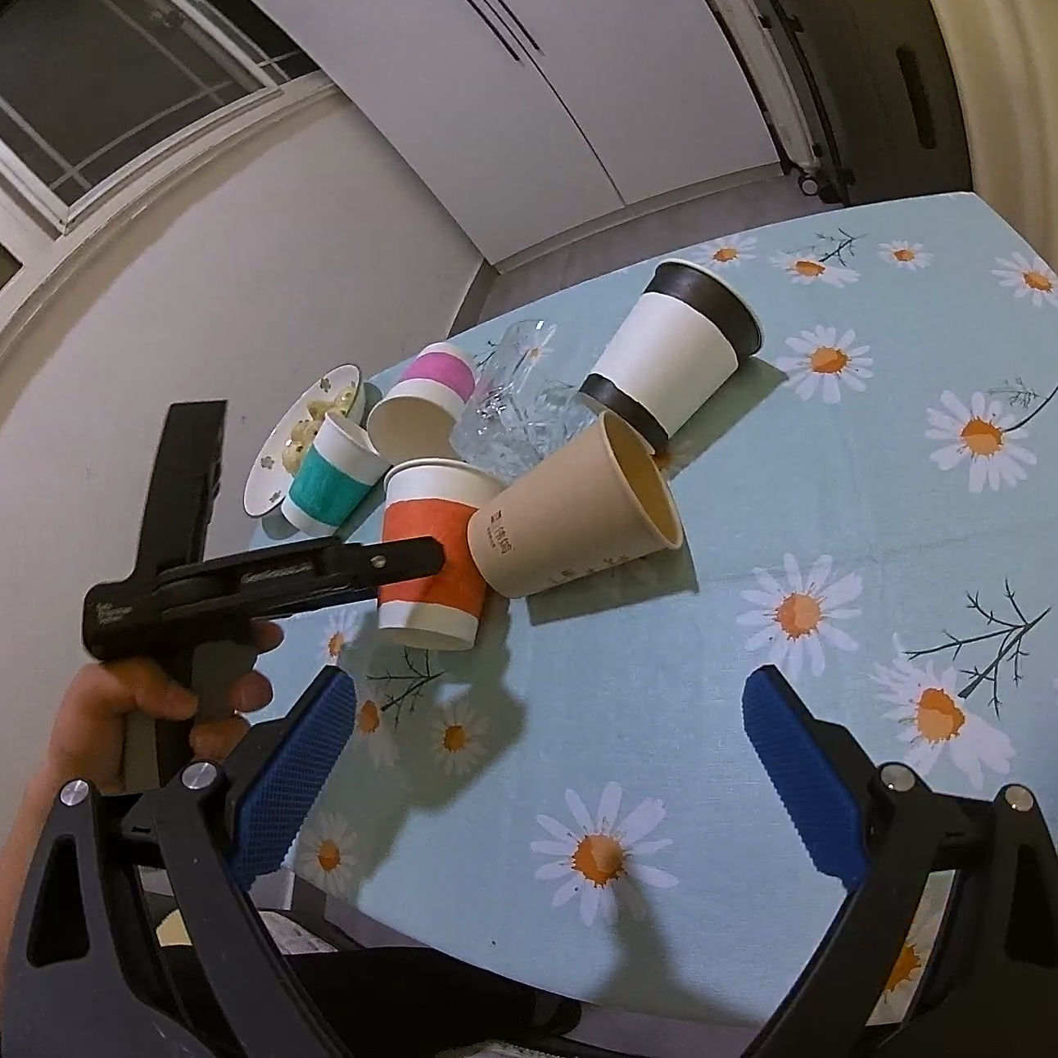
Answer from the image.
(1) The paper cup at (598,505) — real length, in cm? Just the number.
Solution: 10.0
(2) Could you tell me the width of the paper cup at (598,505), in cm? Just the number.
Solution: 5.4
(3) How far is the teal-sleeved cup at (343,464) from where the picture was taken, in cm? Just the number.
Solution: 36.9
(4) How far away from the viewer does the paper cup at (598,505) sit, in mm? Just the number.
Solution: 202
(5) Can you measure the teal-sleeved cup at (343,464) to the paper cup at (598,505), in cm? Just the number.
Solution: 24.8
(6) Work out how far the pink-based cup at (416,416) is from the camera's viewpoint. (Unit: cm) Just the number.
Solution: 32.8
